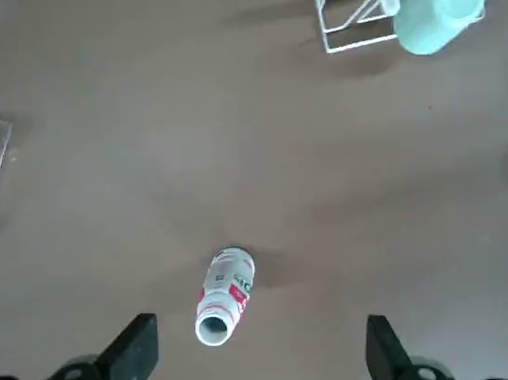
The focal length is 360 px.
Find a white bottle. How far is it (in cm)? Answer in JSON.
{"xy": [228, 285], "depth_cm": 42.0}
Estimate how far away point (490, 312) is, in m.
0.586
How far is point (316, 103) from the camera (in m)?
0.524
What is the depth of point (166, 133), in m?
0.522
